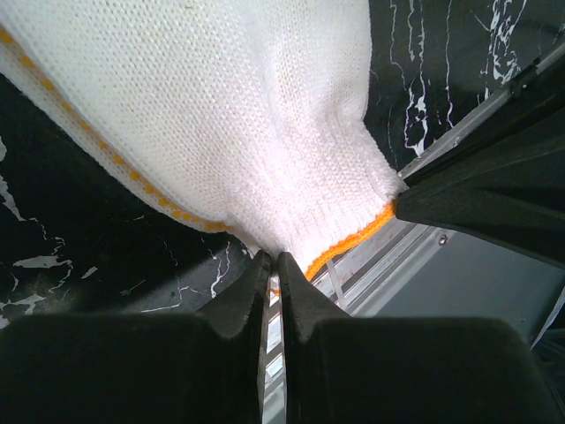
### From the camera, how far is the point at [250, 178]?
A: 4.9 inches
B: 14.3 inches
C: 2.9 inches
D: 8.4 inches
A

### If you measured straight from the point at [487, 35] to the point at [168, 214] with a ruler, what would you get?
A: 9.8 inches
B: 5.1 inches
A

### For this image, is the point at [449, 308] less than 20 inches away from the camera?
A: No
B: Yes
B

